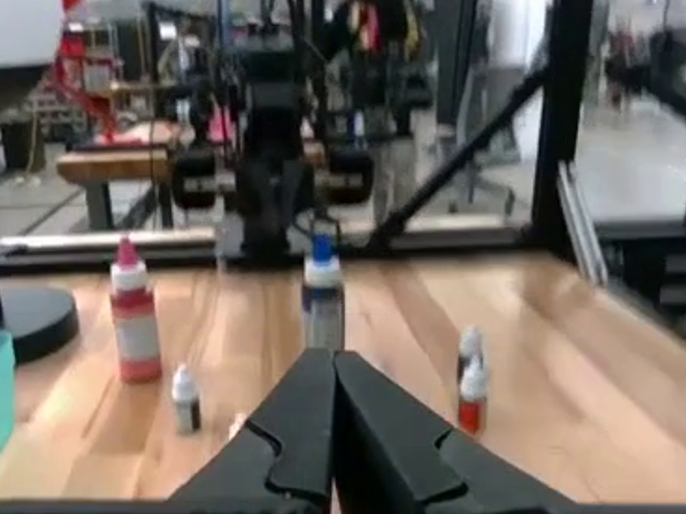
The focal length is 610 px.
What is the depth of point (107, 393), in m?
0.48
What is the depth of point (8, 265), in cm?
76.5
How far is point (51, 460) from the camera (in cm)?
40.1
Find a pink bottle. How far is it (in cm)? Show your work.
Location: (133, 298)
Endpoints: (124, 237), (143, 381)
Apparent span = √((143 − 124)² + (381 − 237)²) = 145 px
Physical span ≈ 12.0 cm
Depth = focal length × physical span ÷ apparent span = 610 × 12.0 ÷ 145 = 50.5 cm
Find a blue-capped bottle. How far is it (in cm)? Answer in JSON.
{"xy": [323, 291], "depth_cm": 46.5}
